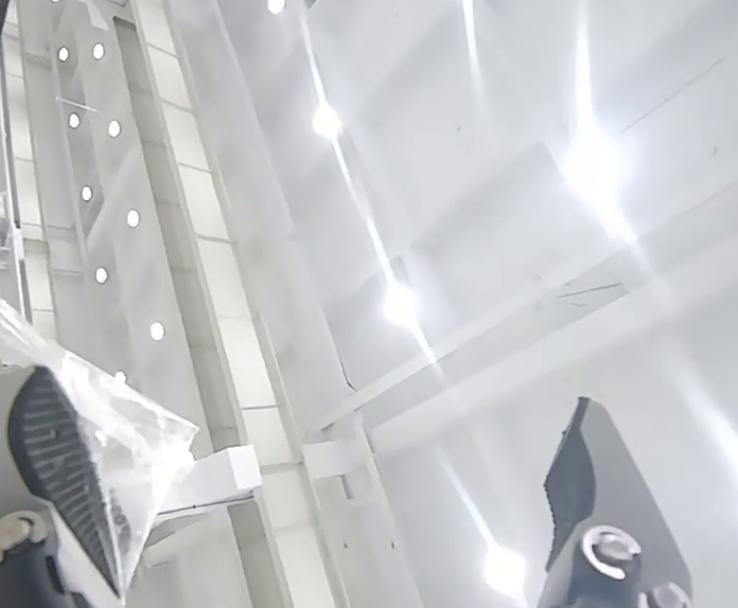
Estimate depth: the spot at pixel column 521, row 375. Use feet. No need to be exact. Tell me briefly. About 17 ft from the camera.
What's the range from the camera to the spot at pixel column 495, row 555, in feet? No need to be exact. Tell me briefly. 17 ft or so.
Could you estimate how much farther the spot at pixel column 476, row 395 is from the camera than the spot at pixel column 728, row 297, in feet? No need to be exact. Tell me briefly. 3 ft farther.
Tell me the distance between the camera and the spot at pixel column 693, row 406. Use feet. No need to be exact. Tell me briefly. 15 ft or so.
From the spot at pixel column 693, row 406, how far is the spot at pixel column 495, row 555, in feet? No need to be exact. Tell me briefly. I'd say 8 ft.
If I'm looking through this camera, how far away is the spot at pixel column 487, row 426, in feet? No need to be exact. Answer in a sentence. The spot at pixel column 487, row 426 sits about 18 ft away.
